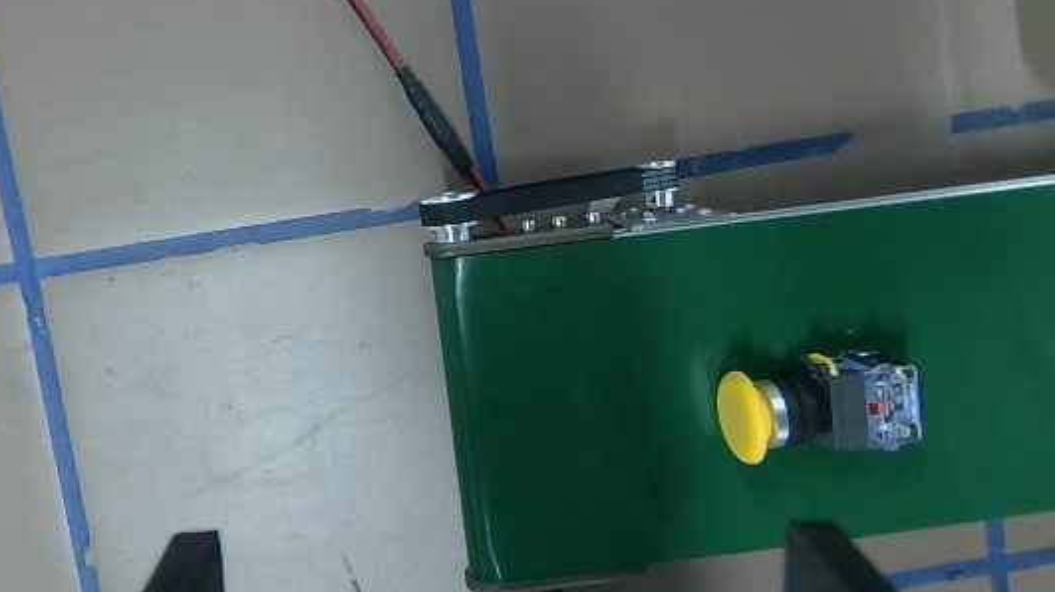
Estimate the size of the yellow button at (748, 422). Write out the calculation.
Physical size ≈ 4.0 cm
Endpoints: (735, 370), (758, 462)
Apparent size = √((758 - 735)² + (462 - 370)²) = 95 px
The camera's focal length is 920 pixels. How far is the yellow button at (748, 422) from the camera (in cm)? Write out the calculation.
Depth = focal length × physical size / apparent size = 920 × 4.0 / 95 = 38.7 cm
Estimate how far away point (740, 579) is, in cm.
49.8
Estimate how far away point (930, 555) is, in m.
0.496
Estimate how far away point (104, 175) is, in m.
0.470
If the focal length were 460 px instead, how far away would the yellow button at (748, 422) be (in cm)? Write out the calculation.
Depth = focal length × physical size / apparent size = 460 × 4.0 / 95 = 19.4 cm
